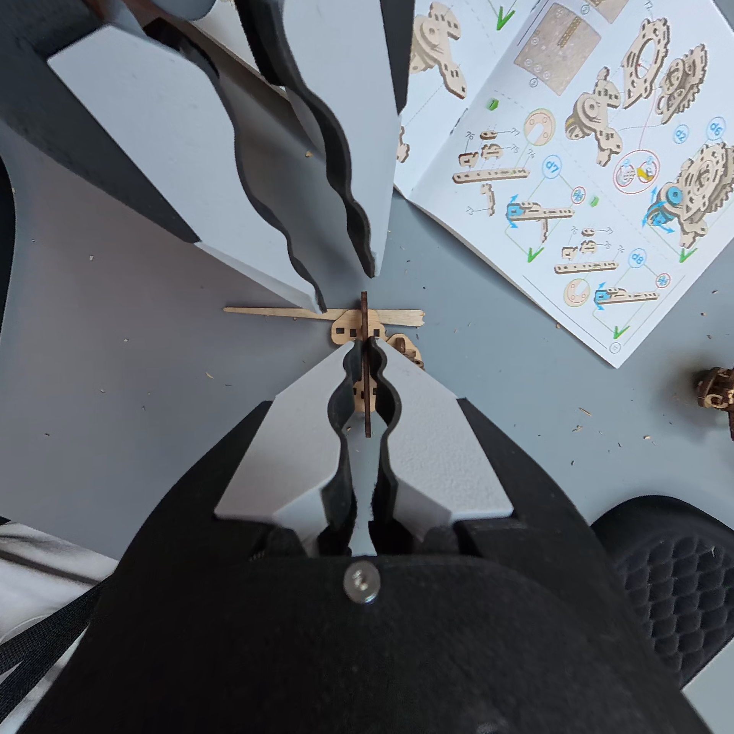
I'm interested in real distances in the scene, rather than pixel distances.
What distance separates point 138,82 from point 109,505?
214mm

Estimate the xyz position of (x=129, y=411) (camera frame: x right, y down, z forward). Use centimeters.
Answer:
(-13.3, 2.5, 17.1)

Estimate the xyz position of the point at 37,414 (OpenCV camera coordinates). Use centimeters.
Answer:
(-18.1, 2.6, 16.9)

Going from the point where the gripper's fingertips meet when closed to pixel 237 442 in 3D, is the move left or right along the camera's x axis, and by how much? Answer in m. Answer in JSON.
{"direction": "left", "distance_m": 0.033}

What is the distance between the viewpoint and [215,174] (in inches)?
3.15

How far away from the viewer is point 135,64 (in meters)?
0.06

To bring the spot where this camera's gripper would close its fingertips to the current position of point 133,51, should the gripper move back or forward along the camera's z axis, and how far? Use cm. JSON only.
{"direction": "back", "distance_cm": 9.3}

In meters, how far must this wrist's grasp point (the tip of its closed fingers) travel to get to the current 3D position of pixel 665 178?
0.17

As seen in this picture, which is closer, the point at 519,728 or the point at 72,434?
the point at 519,728

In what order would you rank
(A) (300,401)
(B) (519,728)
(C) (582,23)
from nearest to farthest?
(B) (519,728) → (A) (300,401) → (C) (582,23)

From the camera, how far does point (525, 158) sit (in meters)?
0.15

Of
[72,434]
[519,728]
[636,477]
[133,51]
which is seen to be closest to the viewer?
[519,728]

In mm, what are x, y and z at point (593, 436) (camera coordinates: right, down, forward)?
(139, 43, 189)

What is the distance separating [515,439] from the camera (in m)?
0.19

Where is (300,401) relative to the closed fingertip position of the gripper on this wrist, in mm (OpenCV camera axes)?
(-19, 24, -58)

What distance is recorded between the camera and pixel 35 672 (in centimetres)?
17.8

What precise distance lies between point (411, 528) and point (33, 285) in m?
0.21

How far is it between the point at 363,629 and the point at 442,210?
0.527ft

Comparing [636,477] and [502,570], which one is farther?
[636,477]

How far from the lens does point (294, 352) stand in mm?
169

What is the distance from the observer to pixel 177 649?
43 mm

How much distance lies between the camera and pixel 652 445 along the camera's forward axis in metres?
0.19

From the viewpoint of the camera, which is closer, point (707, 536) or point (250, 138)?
point (250, 138)

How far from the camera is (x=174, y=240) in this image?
15.3cm

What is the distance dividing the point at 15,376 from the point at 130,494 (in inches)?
3.42

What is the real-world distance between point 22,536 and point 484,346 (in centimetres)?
38.5

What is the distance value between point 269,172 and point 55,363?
151 millimetres
